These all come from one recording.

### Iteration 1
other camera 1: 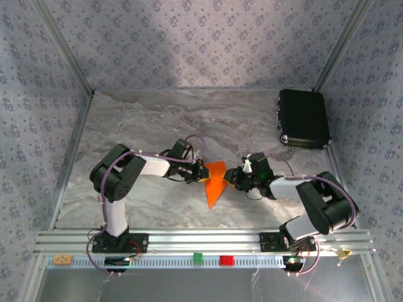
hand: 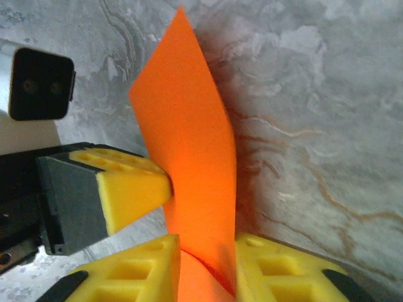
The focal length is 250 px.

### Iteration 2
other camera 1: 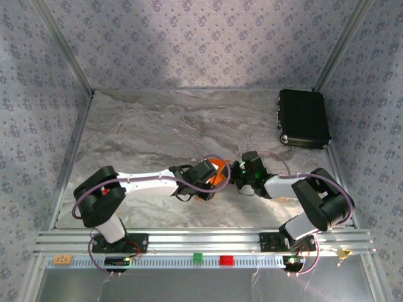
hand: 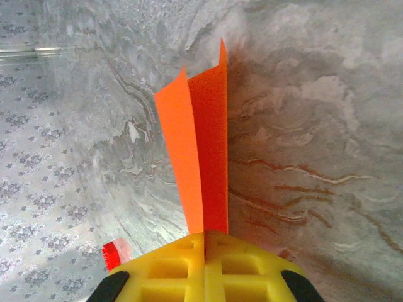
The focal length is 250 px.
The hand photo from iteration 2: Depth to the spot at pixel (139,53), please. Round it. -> Roughly 16 cm
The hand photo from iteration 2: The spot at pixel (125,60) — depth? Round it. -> Roughly 18 cm
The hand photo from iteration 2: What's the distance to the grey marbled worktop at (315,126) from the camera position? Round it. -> Roughly 7 cm
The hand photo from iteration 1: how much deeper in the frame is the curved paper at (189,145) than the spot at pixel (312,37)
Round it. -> Roughly 5 cm
